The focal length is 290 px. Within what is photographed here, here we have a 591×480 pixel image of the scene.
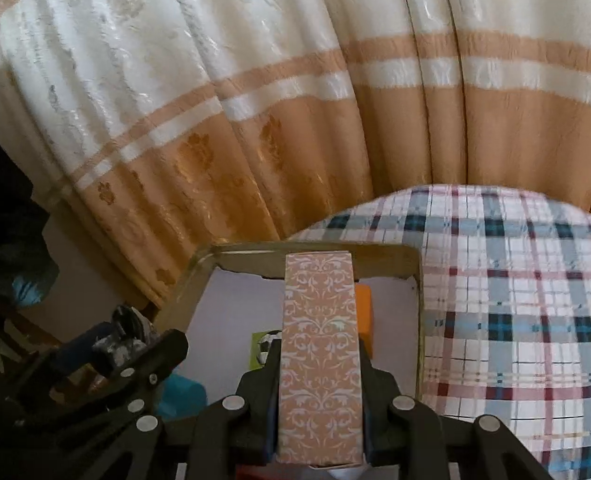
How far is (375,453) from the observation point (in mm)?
58

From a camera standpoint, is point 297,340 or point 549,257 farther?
point 549,257

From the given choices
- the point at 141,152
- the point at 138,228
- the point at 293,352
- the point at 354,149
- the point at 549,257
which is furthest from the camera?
the point at 138,228

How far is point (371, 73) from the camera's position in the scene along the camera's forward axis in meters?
0.299

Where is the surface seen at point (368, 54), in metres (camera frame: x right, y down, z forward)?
(0.080, -0.223, 0.281)

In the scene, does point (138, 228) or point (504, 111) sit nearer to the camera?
point (504, 111)

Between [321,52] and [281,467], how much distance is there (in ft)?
1.290

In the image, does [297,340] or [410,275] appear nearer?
[297,340]

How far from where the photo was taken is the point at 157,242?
798 mm

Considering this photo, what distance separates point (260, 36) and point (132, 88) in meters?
0.233

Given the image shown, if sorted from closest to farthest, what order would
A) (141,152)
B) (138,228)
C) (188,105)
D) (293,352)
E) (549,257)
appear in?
1. (293,352)
2. (549,257)
3. (188,105)
4. (141,152)
5. (138,228)

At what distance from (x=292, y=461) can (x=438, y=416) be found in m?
0.045

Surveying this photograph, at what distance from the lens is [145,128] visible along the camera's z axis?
0.446 metres

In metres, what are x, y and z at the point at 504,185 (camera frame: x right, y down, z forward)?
(0.258, -0.077, 0.287)

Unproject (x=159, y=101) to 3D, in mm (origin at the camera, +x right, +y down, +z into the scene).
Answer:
(-239, -248, 424)

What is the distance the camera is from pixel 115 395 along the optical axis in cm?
8.3

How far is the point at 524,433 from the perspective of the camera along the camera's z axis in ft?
0.350

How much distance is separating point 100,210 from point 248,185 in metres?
0.508

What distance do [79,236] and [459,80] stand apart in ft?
4.093

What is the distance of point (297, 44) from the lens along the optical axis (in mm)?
330

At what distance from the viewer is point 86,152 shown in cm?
60.4

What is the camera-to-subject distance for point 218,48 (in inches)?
11.88

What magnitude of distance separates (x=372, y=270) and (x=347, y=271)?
0.422 feet
